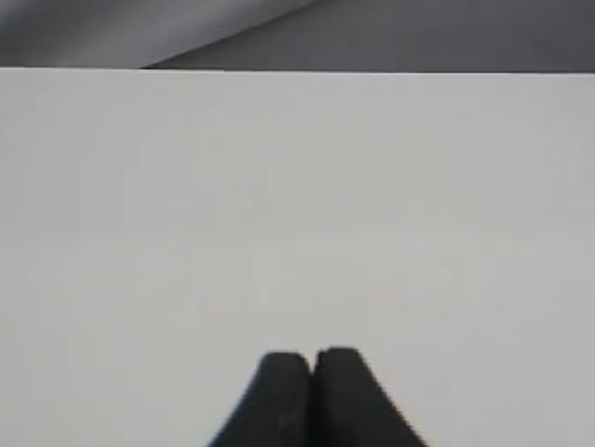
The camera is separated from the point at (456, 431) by 37.1 centimeters.
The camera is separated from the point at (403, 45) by 96.1 centimeters.
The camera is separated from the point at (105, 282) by 45.1 centimeters.
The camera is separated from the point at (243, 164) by 56.6 centimeters.
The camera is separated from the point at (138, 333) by 41.7 centimeters.
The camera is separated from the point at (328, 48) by 94.8 centimeters.
